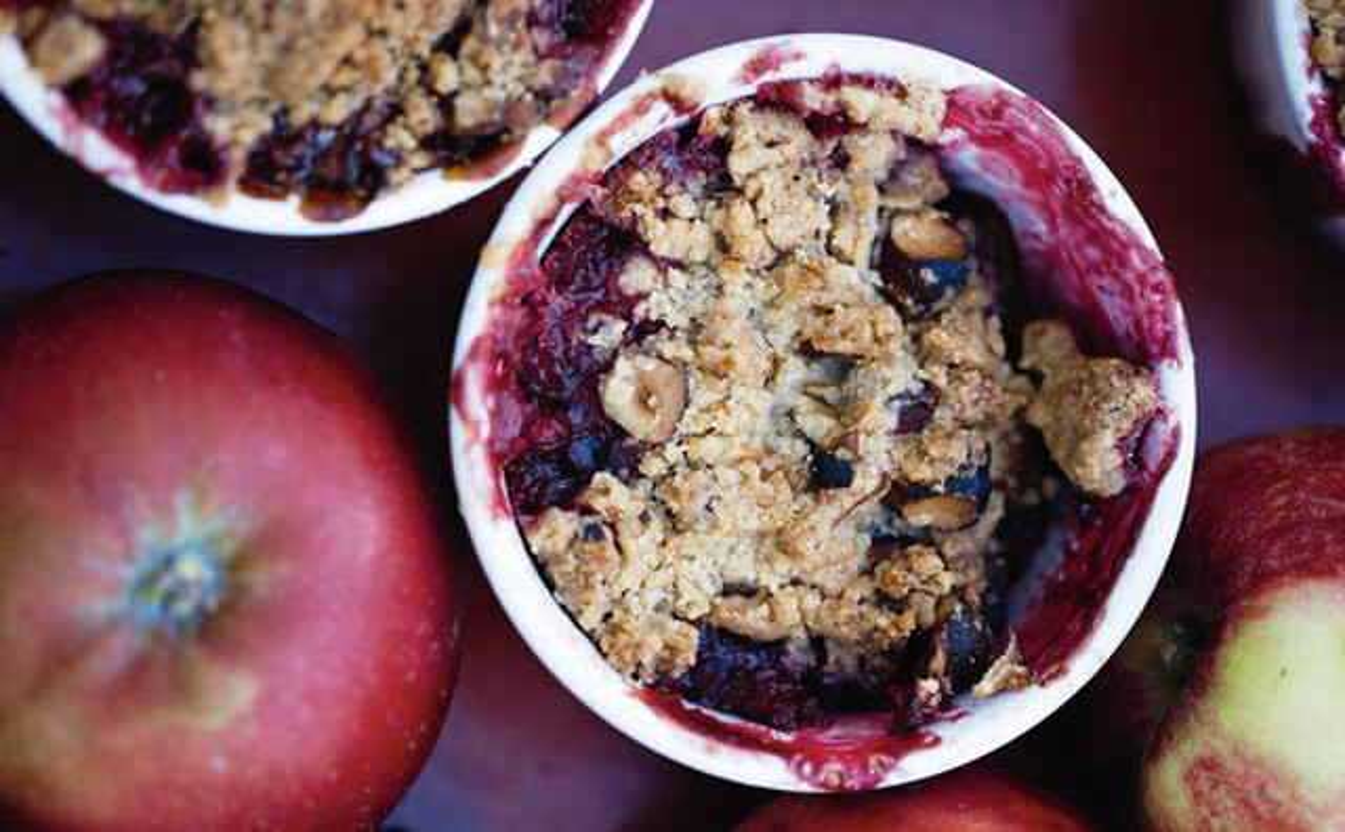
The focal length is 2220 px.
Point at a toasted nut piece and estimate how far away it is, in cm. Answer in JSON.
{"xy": [944, 501], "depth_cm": 28.9}
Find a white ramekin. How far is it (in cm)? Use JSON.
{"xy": [507, 538], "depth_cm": 27.9}
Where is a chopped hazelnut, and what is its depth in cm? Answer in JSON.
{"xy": [646, 396], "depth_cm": 28.0}
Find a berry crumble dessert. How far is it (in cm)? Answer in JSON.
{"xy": [799, 412], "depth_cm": 28.8}
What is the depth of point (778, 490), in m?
0.284
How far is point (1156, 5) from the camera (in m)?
0.326
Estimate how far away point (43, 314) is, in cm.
27.3
